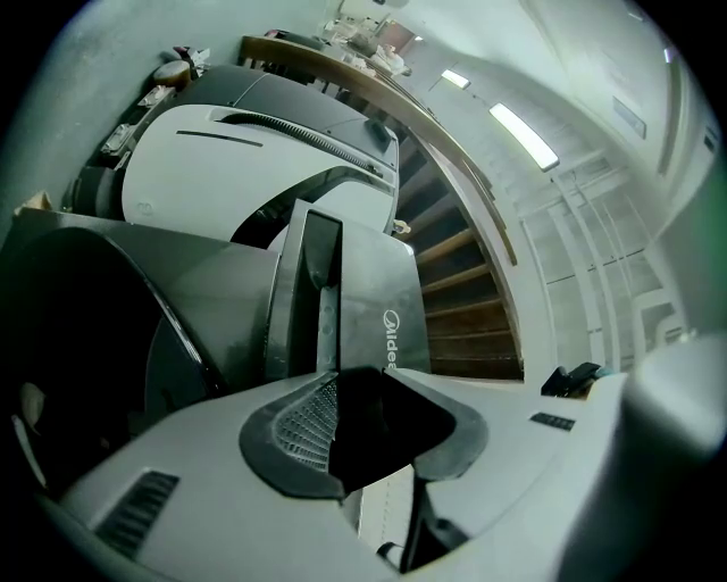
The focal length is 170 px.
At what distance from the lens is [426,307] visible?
5.427ft

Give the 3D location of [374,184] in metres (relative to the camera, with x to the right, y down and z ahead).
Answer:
(0.035, -0.326, 0.493)

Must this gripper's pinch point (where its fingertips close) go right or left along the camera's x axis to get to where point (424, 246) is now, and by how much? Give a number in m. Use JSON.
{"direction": "right", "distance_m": 0.514}

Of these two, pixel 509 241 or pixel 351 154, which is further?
pixel 509 241

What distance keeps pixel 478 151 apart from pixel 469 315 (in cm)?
222.4

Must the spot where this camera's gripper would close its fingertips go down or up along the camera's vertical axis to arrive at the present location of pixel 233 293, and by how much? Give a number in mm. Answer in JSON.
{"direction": "up", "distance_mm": 47}

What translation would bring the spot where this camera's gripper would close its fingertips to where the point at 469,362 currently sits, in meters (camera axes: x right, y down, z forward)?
(1.088, 0.709, 1.416)

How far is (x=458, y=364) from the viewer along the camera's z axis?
163.5cm

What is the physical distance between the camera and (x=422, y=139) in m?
1.02

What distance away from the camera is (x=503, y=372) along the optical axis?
1.19 m

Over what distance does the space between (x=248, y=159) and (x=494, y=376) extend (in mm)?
2100

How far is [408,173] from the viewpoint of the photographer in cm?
120.9

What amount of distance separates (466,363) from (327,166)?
198.7 centimetres

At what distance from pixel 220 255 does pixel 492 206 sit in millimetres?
1749

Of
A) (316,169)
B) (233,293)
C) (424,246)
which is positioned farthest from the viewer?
(424,246)

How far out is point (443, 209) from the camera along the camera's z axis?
116.9cm

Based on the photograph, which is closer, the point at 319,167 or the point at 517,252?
the point at 319,167

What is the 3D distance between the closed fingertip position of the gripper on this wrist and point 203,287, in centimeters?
18.7

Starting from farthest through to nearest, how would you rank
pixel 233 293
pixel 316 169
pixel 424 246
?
pixel 424 246 > pixel 316 169 > pixel 233 293

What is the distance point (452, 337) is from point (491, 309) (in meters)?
0.46

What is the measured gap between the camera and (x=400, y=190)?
4.285 ft

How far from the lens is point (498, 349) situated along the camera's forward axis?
1.21 m

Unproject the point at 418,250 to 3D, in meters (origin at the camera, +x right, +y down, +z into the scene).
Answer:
(0.487, -0.330, 1.454)

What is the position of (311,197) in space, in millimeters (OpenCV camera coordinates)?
(-132, -235, 404)

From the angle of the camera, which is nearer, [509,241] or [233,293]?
[233,293]

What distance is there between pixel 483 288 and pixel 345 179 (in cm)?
125.9

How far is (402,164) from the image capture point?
123.8 centimetres
